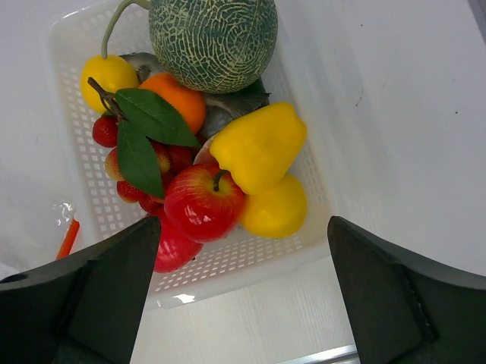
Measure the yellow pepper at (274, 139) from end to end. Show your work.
Physical size ≈ 8.4 cm
Edges: (228, 170), (302, 121)
Size in pixels = √((302 − 228)² + (170 − 121)²) = 89 px
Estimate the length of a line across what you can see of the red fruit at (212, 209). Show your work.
Physical size ≈ 7.5 cm
Edges: (178, 175), (231, 229)
Size in pixels = √((231 − 178)² + (229 − 175)²) = 76 px
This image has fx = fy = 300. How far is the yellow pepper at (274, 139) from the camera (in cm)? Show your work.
Distance = focal length × physical size / size in pixels = 300 × 8.4 / 89 = 28.3 cm
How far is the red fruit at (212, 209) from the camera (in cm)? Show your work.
Distance = focal length × physical size / size in pixels = 300 × 7.5 / 76 = 29.6 cm
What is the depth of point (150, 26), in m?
0.254
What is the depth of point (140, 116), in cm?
29.0
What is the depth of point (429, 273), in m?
0.078
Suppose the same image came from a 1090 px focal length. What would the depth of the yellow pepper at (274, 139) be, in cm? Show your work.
Distance = focal length × physical size / size in pixels = 1090 × 8.4 / 89 = 102.9 cm
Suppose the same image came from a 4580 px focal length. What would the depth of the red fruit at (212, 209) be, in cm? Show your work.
Distance = focal length × physical size / size in pixels = 4580 × 7.5 / 76 = 452.0 cm
